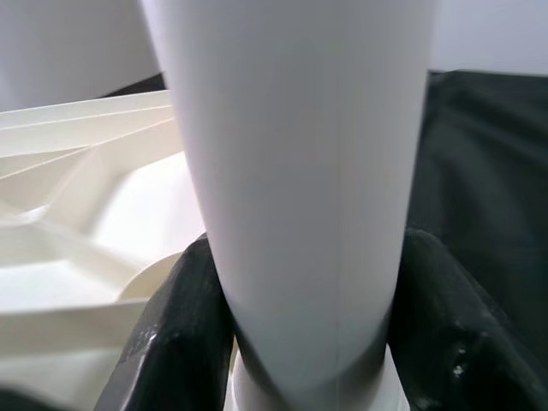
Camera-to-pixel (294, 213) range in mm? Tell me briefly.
Measured from the camera, pixel (294, 213) is 52 millimetres away.
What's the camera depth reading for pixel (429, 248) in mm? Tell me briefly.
Along the camera's viewing axis, pixel (429, 248) is 69 millimetres out.
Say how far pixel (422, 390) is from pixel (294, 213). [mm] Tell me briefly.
The distance of pixel (422, 390) from pixel (294, 213) is about 43 millimetres.
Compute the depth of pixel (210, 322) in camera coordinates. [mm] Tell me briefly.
The range from the camera to pixel (210, 322) is 60 millimetres.
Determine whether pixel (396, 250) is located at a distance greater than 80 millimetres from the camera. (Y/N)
N.
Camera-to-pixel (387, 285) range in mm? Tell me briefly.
Looking through the camera, pixel (387, 285) is about 61 millimetres away.
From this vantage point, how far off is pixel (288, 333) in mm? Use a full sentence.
As far as I can tell, pixel (288, 333) is 61 millimetres from the camera.
